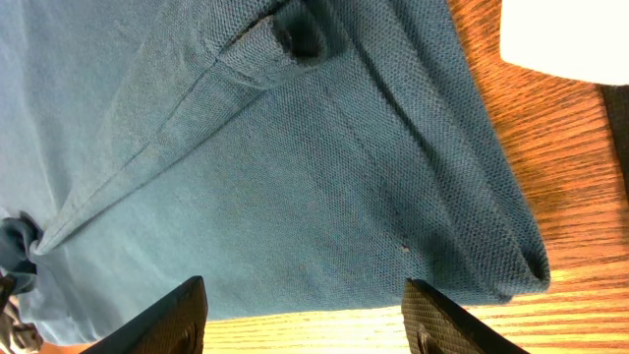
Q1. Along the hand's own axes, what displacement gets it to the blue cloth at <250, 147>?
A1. 0.026 m to the left, 0.026 m up, 0.057 m forward

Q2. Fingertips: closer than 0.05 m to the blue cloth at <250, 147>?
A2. no

